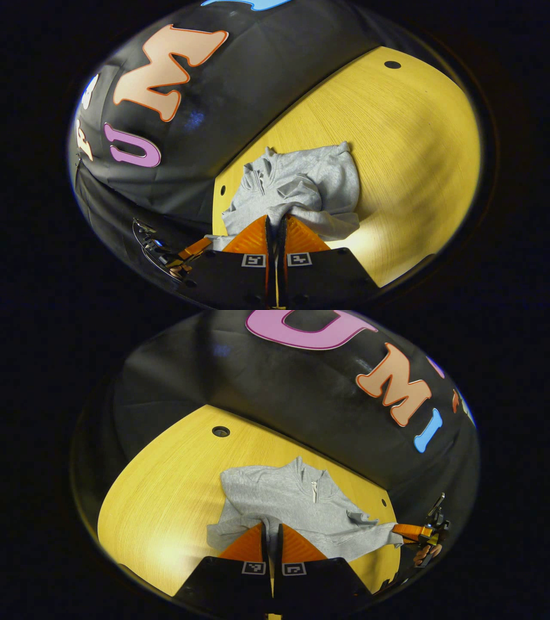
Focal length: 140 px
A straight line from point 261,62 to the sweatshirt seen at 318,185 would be thirty-six centimetres long.
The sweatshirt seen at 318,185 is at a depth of twenty-three centimetres.
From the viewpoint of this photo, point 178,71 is twenty-three centimetres away.
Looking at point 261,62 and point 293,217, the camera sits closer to point 293,217.
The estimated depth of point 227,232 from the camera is thirty-nine centimetres.
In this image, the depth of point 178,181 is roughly fifty-six centimetres.
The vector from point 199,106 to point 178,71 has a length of fifteen centimetres.
